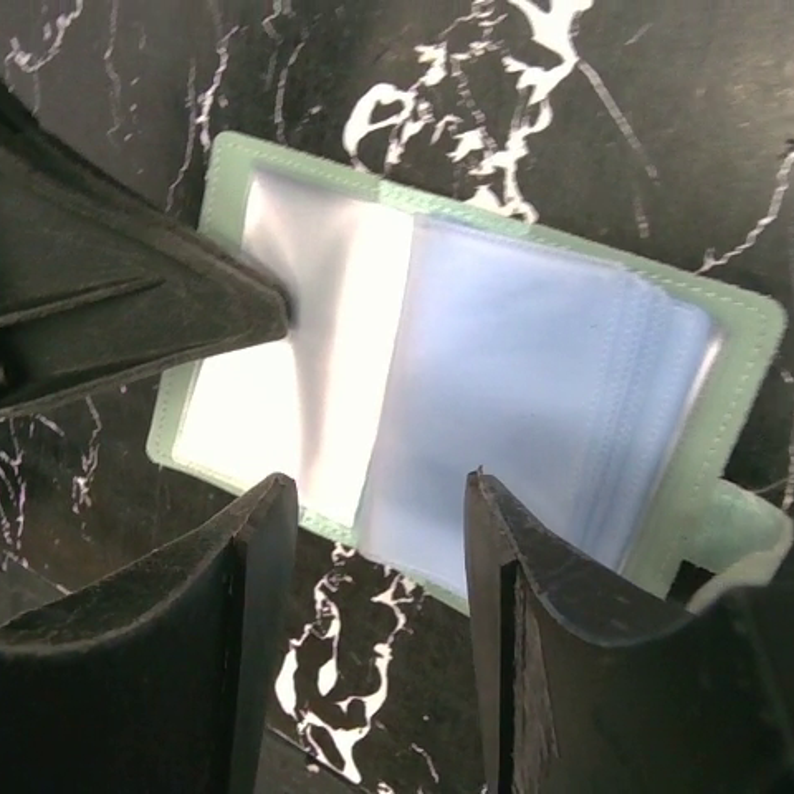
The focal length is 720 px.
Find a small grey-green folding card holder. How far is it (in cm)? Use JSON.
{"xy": [507, 348], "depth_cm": 16.8}
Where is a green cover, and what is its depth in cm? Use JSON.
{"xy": [717, 528], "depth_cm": 15.9}
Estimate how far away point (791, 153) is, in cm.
14.3
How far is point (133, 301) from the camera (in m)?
0.183
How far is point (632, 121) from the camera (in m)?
0.156
